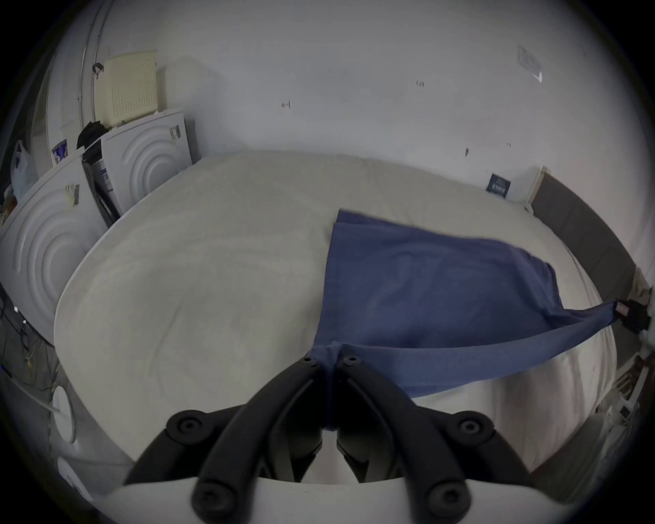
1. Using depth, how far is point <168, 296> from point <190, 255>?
9.5 centimetres
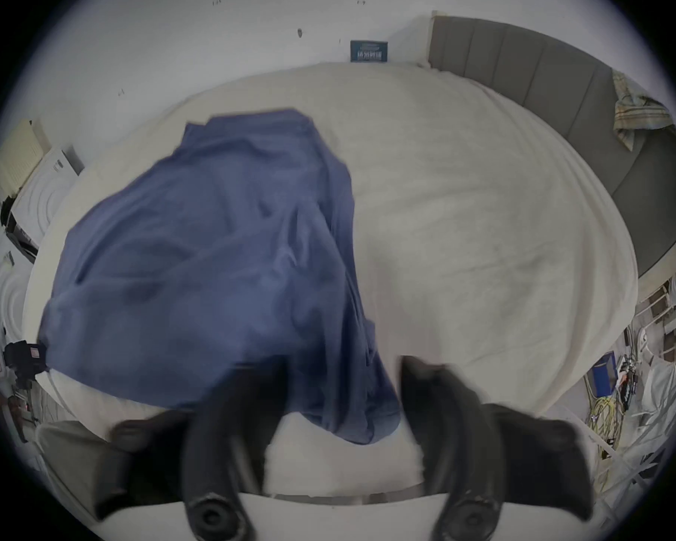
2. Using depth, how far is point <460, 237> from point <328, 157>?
19.5 centimetres
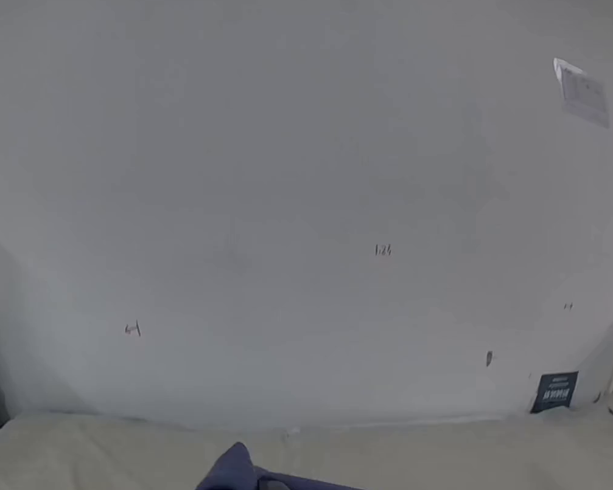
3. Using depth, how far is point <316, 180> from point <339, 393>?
54.0 centimetres
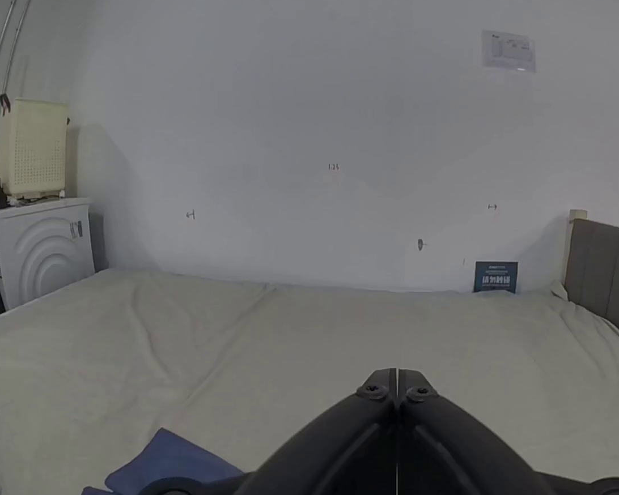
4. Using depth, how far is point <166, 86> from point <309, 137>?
77.3 centimetres
